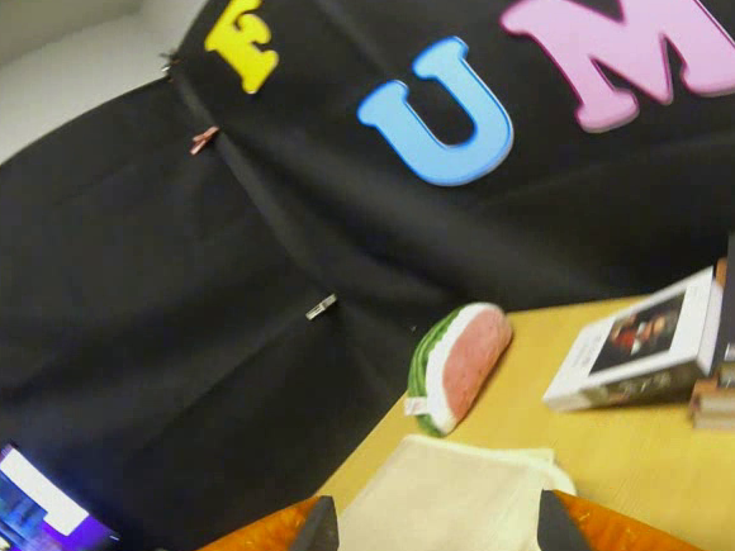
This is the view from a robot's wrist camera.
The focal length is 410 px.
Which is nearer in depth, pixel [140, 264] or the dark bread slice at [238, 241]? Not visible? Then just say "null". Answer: null
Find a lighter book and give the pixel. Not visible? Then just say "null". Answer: [636, 348]
